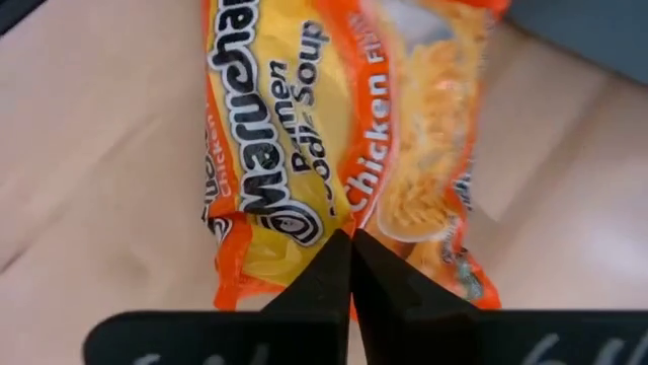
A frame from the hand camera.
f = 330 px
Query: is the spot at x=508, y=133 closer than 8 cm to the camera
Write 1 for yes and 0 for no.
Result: 0
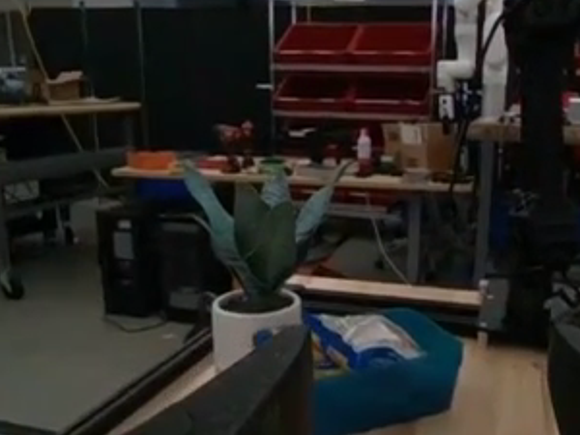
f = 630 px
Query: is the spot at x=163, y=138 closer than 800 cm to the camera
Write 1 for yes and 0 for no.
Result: 1
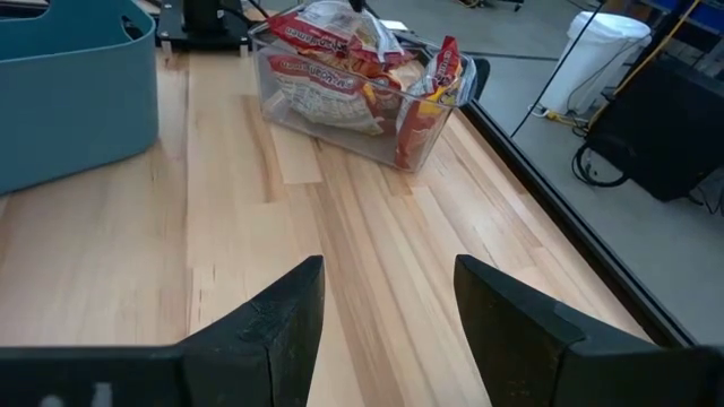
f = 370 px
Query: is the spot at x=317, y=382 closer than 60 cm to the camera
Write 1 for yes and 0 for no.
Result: 1
